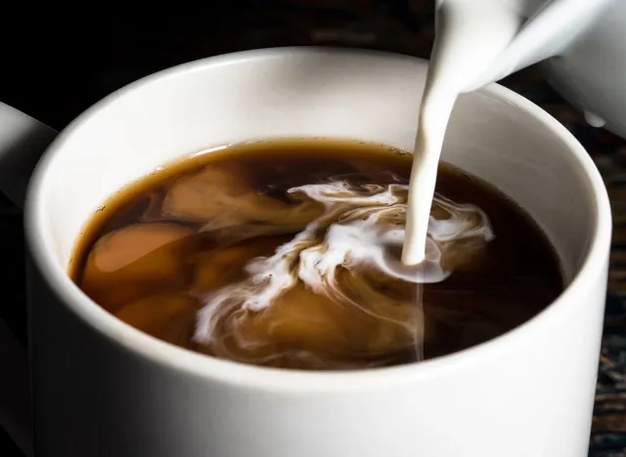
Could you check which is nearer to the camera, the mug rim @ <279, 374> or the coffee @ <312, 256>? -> The mug rim
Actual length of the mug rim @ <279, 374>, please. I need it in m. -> Approximately 0.075 meters
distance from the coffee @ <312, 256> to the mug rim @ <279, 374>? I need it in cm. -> Approximately 6.5 centimeters
